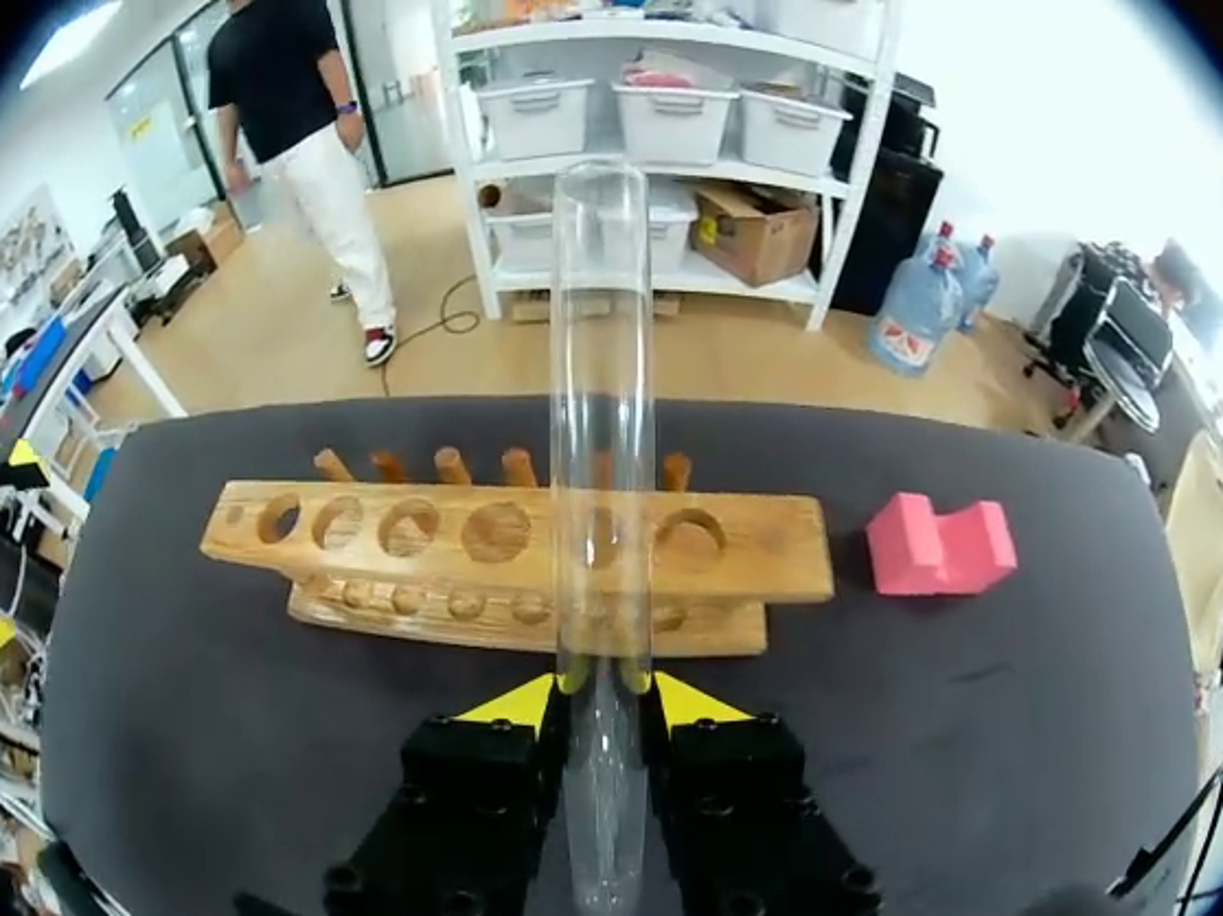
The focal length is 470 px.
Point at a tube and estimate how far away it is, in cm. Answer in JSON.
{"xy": [599, 307], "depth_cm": 9.0}
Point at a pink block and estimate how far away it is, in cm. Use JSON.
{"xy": [926, 553], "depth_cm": 18.9}
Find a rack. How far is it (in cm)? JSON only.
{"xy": [478, 165], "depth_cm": 99.1}
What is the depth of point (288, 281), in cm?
184.7
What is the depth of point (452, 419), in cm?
27.1
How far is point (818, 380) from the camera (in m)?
1.357
